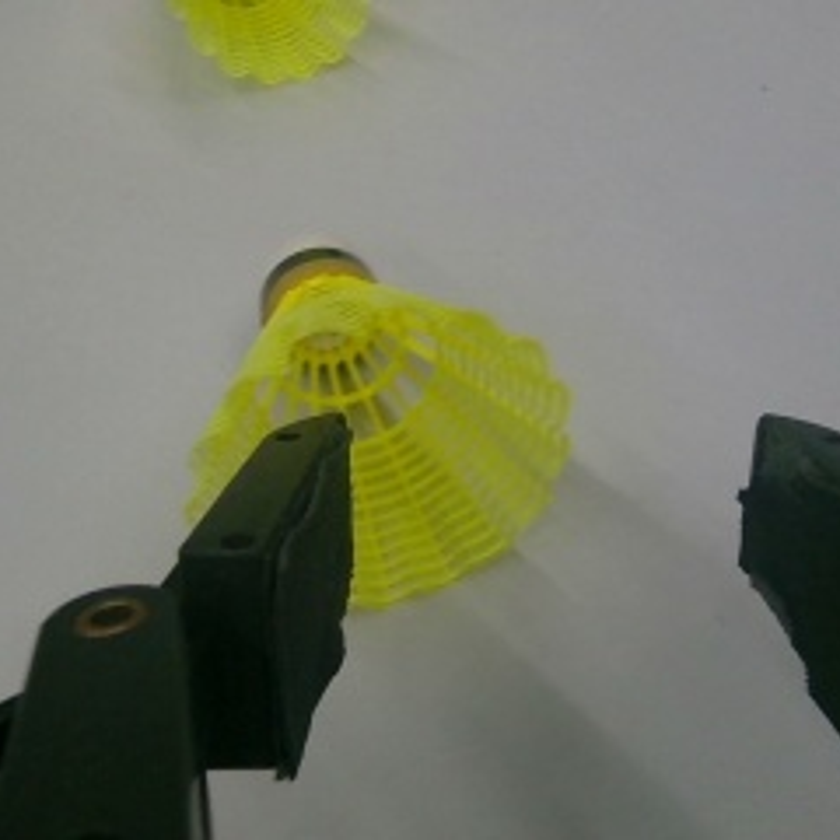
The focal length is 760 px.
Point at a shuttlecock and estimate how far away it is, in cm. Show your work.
Location: (271, 40)
Endpoints: (194, 42), (348, 42)
Apparent span = 348 - 194 = 154 px
True span ≈ 4.8 cm
Depth = focal length × true span / apparent span = 760 × 4.8 / 154 = 23.7 cm
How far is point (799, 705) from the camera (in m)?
0.137
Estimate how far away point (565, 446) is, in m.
0.166
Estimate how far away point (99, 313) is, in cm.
18.4
